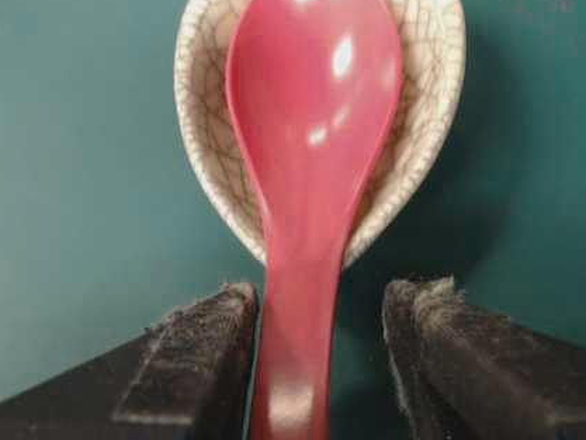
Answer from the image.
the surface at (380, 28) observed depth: 8.0 in
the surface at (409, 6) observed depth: 8.3 in
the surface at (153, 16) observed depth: 9.7 in
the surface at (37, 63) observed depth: 9.5 in
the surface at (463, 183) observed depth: 8.4 in
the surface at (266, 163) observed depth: 7.5 in
